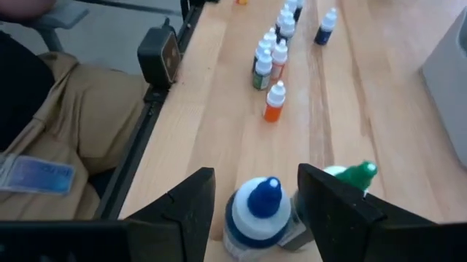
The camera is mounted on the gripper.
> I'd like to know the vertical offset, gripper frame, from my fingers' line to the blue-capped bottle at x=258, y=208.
Down 0.01 m.
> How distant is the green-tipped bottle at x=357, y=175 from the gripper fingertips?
Approximately 0.04 m.
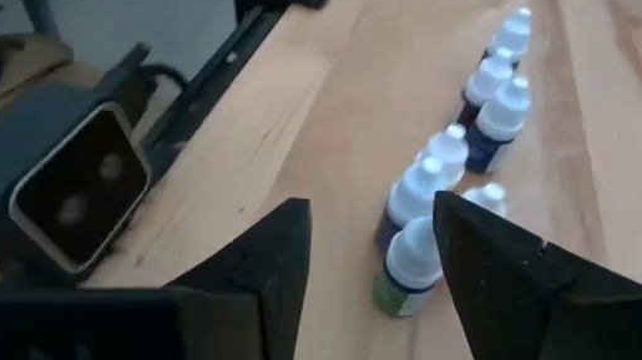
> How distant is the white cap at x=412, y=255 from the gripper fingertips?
Approximately 0.02 m.
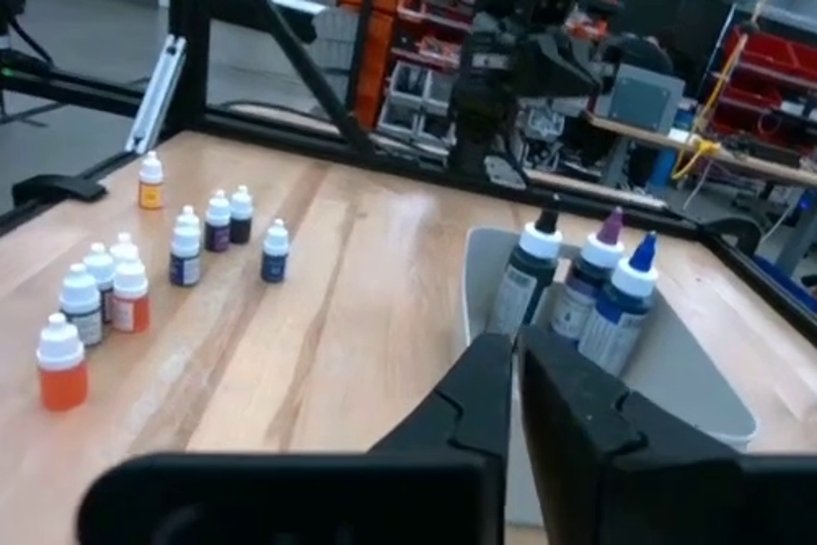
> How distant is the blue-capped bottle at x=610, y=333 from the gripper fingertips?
Approximately 0.26 m.
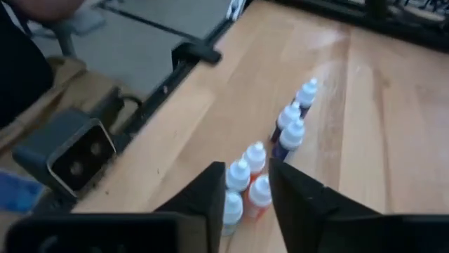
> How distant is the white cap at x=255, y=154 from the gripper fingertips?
Approximately 0.05 m.
